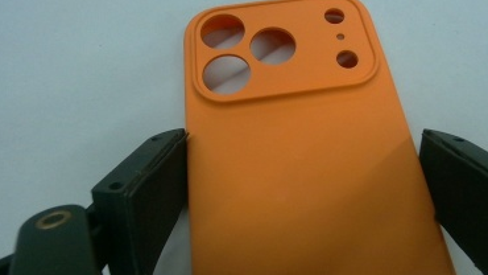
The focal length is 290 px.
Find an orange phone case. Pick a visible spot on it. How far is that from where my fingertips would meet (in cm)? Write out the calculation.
Where the fingertips would meet: at (296, 147), depth ≈ 11.4 cm
Orange phone case: at (313, 212), depth ≈ 8.0 cm
Forward = object depth - fingertip depth = 8.0 - 11.4 = -3.4 cm
Right of the fingertips ≈ 0.2 cm
Down from the fingertips ≈ 1.6 cm
Total distance = sqrt(forward^2 + right^2 + down^2) = sqrt((-3.4)^2 + 0.2^2 + 1.6^2) = 3.8 cm
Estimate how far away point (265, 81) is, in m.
0.089
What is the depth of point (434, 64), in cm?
11.9
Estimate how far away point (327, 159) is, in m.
0.083
